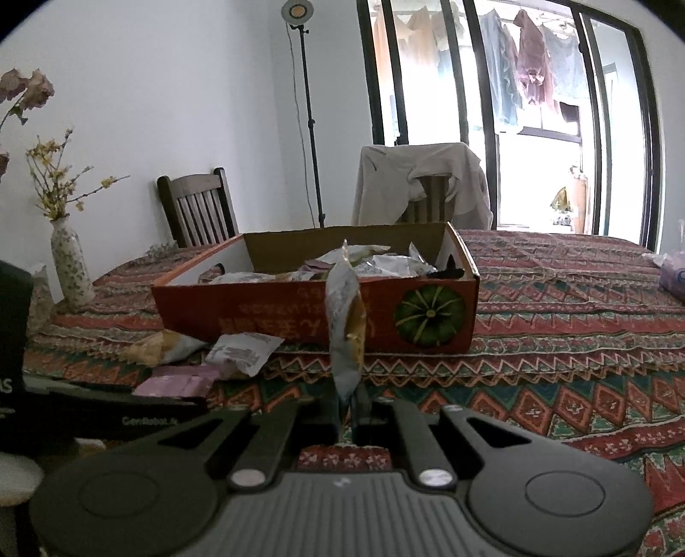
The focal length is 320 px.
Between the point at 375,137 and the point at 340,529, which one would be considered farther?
the point at 375,137

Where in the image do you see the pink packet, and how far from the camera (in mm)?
(180,381), 228 mm

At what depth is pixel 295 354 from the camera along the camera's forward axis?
289 mm

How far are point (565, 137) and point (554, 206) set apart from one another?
2.914 feet

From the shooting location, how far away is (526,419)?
0.184m

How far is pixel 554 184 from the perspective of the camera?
9.592 ft

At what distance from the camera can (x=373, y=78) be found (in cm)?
162.2

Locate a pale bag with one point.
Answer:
(674, 274)

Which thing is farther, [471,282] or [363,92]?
[363,92]

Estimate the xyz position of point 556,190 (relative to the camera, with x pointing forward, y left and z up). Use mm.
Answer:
(2957, -2514, 1405)

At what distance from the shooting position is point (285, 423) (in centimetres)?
7.8

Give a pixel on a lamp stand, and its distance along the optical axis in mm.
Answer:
[310, 119], 1548 mm

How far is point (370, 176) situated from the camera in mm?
1172

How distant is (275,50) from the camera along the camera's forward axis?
150.9 centimetres

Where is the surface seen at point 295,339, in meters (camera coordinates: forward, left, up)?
(0.290, 0.044, -0.027)

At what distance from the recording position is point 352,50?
1.519m

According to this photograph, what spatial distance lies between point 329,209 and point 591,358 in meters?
1.837

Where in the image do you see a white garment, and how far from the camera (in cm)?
(389,181), 115.7 cm

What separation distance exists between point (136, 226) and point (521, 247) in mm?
998

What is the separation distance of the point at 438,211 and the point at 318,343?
1.040m

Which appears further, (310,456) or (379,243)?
(379,243)
